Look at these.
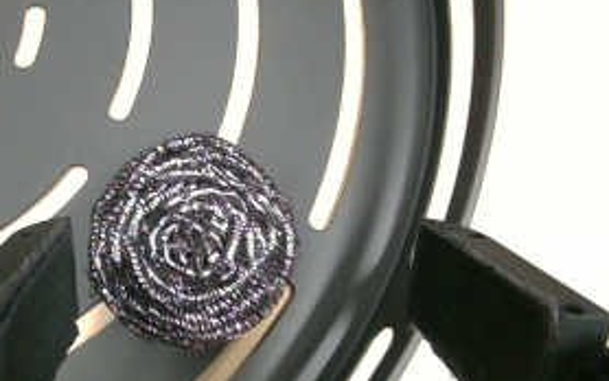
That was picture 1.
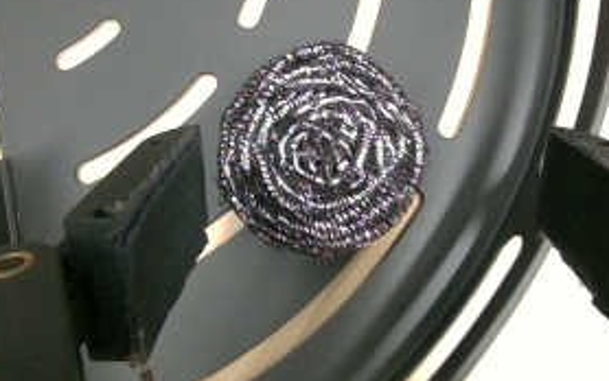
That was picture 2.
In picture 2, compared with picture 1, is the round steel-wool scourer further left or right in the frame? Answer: right
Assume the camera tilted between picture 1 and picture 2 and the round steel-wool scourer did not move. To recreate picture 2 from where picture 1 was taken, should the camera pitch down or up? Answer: down
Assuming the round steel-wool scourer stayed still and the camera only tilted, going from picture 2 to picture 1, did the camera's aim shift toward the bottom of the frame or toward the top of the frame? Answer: toward the top of the frame
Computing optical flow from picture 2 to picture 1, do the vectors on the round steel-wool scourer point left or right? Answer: left
